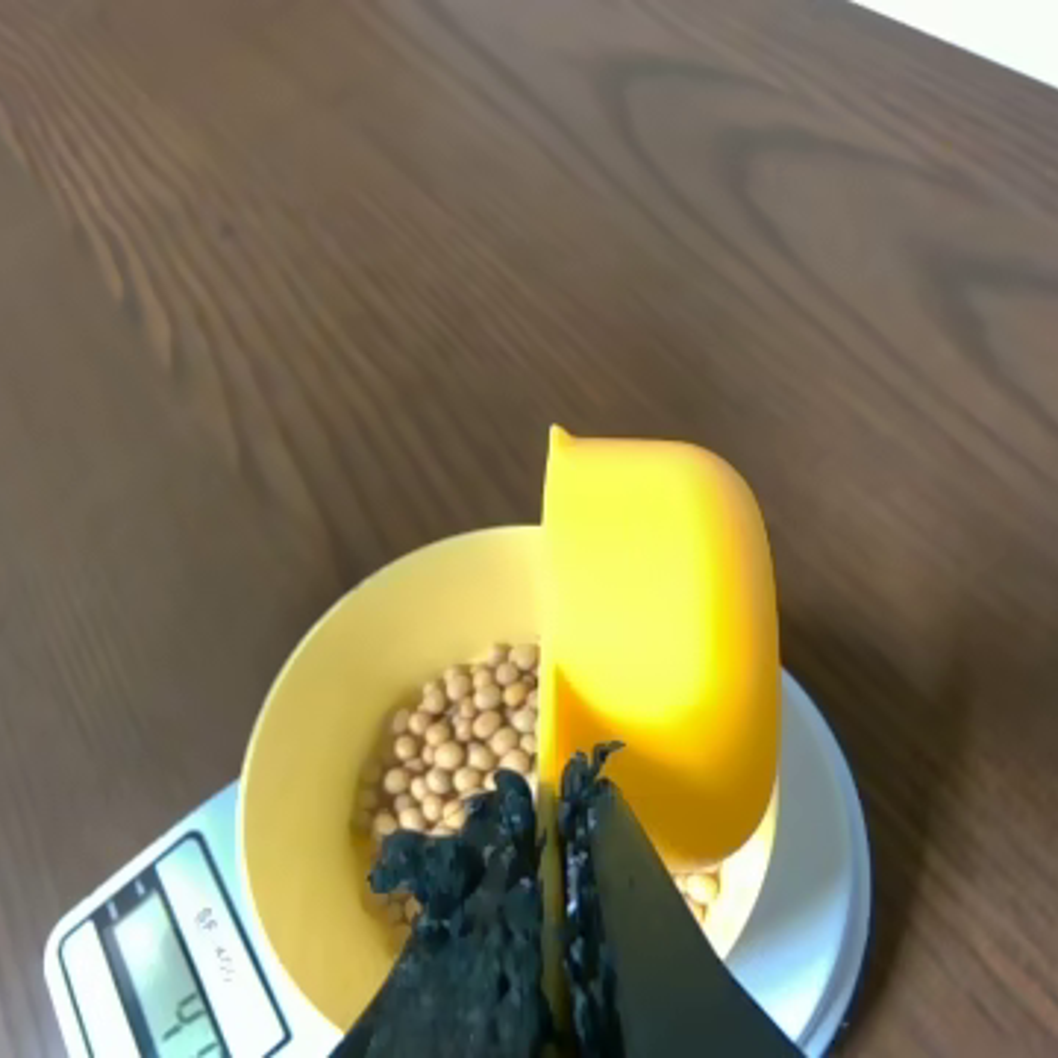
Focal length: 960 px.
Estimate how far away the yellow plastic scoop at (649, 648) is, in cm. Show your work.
True span ≈ 3.0 cm
Endpoints: (542, 648), (777, 648)
Span in the image = 777 - 542 = 235 px
Depth = focal length × true span / span in the image = 960 × 3.0 / 235 = 12.3 cm
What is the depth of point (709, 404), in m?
0.343
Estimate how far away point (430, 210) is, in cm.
43.4
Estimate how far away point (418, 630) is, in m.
0.249
